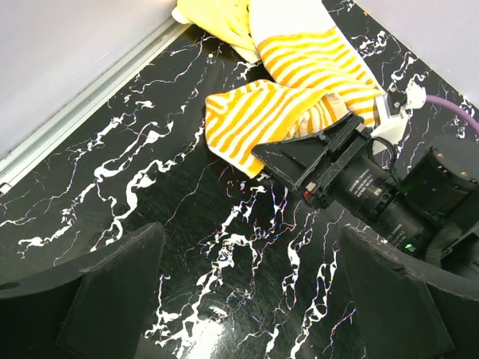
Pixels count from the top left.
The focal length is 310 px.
Measured sideways from the fingers, the position of the long orange-and-cream striped terry towel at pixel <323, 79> is 9.6 cm to the right.
Relative to the gripper, the cloth at pixel <223, 17> is on the left.
The along-axis distance from the fingertips to the long orange-and-cream striped terry towel works out to 32.4 cm.
Measured along the approach axis, the fingertips are short of the cloth at pixel <223, 17> by 42.5 cm.
